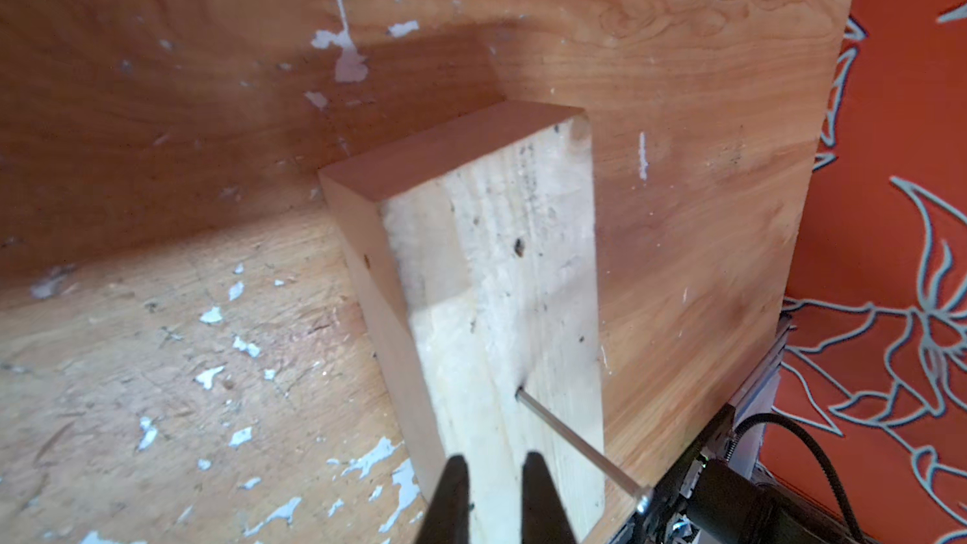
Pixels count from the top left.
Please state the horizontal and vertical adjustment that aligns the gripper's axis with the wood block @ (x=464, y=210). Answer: left by 8 millimetres; up by 40 millimetres
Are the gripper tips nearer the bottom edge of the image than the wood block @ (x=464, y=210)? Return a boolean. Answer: true
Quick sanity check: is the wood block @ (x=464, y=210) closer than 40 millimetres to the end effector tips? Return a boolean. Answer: false
